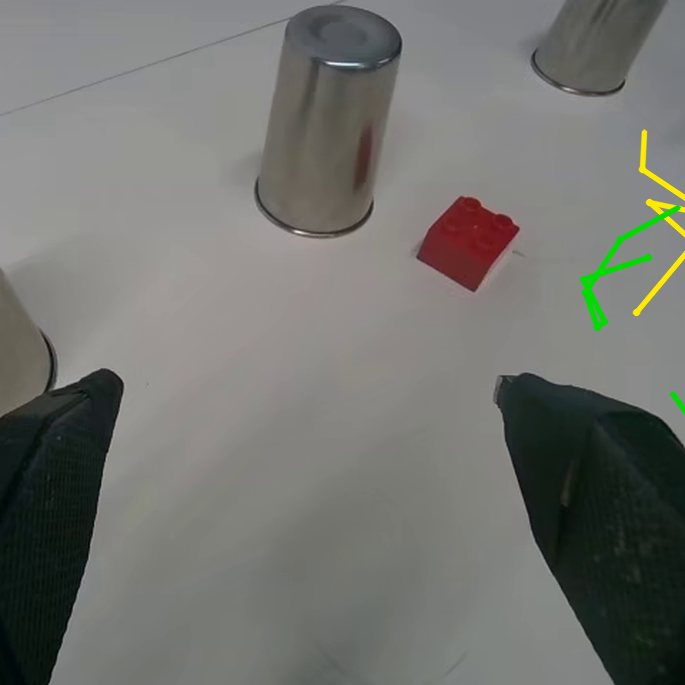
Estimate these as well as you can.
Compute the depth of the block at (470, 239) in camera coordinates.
25.3 cm
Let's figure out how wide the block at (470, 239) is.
3.2 cm
